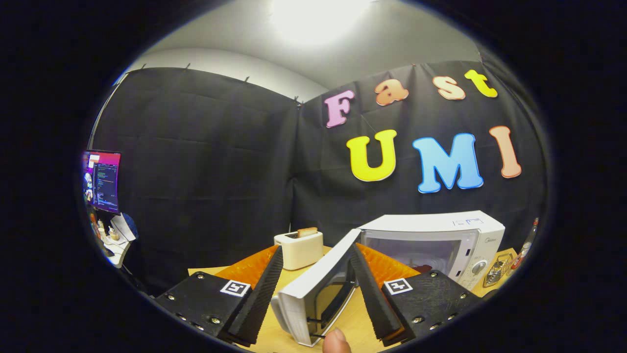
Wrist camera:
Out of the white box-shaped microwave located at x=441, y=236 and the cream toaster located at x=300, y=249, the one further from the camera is the cream toaster.
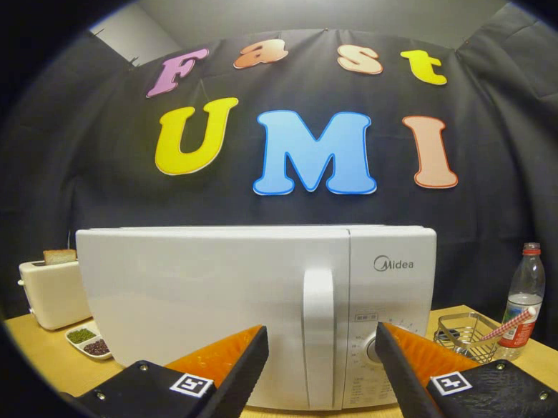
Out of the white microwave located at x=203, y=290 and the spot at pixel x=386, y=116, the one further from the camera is the spot at pixel x=386, y=116.
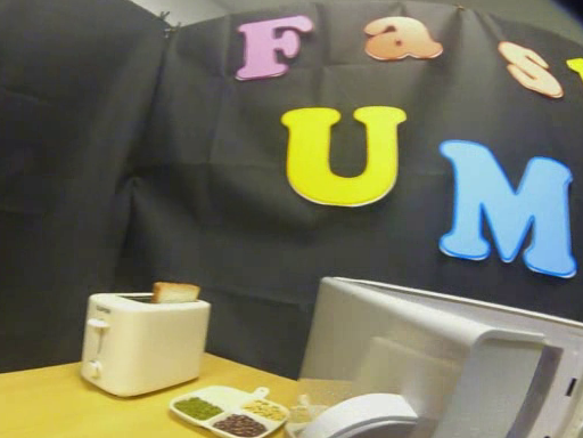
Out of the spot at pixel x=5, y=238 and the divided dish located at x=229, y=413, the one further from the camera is the spot at pixel x=5, y=238.
